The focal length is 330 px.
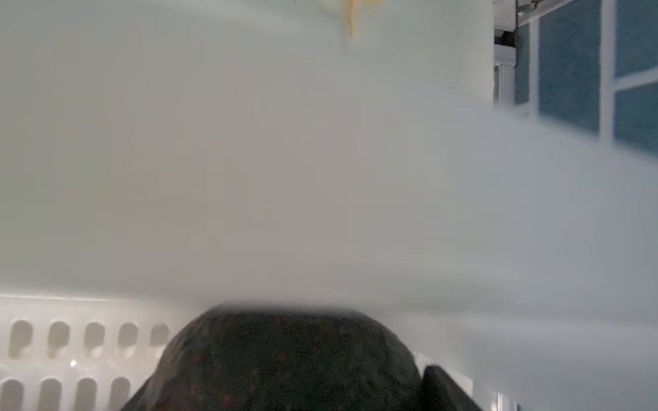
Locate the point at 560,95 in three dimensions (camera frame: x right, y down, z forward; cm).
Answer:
(14.1, -6.5, 22.1)

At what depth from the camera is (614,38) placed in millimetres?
197

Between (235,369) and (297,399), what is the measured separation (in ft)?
0.043

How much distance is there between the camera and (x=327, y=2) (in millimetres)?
136

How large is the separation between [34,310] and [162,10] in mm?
101

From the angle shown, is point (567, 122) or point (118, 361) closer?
point (118, 361)

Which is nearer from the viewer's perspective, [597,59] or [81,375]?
[81,375]

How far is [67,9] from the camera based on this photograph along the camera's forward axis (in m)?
0.098

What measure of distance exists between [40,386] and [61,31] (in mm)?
104

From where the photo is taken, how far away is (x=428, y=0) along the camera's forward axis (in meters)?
0.156

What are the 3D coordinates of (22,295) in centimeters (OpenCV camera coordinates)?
(-9.0, 2.5, 8.7)

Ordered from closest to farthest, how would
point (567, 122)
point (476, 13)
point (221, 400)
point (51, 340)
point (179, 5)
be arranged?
point (221, 400) → point (51, 340) → point (179, 5) → point (476, 13) → point (567, 122)

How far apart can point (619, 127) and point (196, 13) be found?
22.0 centimetres

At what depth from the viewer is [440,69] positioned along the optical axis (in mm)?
160

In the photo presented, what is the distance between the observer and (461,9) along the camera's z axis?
164 millimetres

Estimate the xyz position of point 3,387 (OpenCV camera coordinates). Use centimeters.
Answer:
(-9.5, 4.9, 8.6)

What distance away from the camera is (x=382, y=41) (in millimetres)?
148

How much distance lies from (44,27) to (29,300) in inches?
3.16

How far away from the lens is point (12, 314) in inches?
3.39

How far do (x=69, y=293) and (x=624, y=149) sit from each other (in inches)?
10.25

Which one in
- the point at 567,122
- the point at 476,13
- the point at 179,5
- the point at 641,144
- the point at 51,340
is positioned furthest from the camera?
the point at 567,122

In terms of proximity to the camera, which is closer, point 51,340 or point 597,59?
point 51,340

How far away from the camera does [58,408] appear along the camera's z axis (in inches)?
3.64
